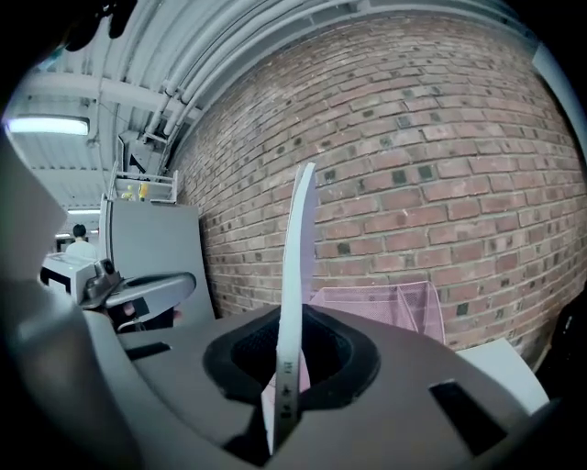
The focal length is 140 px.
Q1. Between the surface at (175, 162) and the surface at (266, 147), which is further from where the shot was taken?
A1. The surface at (175, 162).

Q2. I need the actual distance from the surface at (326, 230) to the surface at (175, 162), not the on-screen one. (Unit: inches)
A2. 82.0in.

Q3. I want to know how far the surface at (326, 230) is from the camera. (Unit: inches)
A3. 17.1in.

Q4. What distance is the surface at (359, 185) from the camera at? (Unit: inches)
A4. 14.9in.

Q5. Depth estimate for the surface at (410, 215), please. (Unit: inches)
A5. 12.3in.

